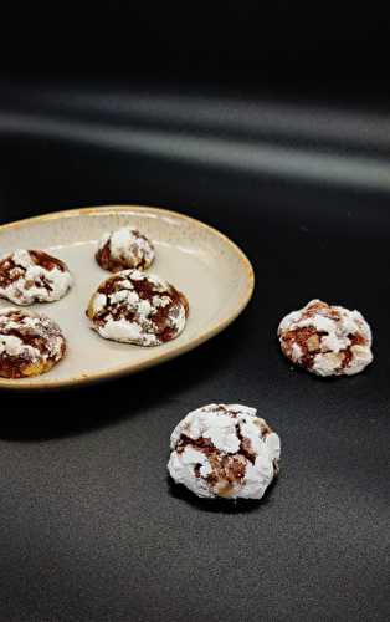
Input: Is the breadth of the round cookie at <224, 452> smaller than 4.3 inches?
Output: Yes.
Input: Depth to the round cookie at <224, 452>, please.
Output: 20.8 inches.
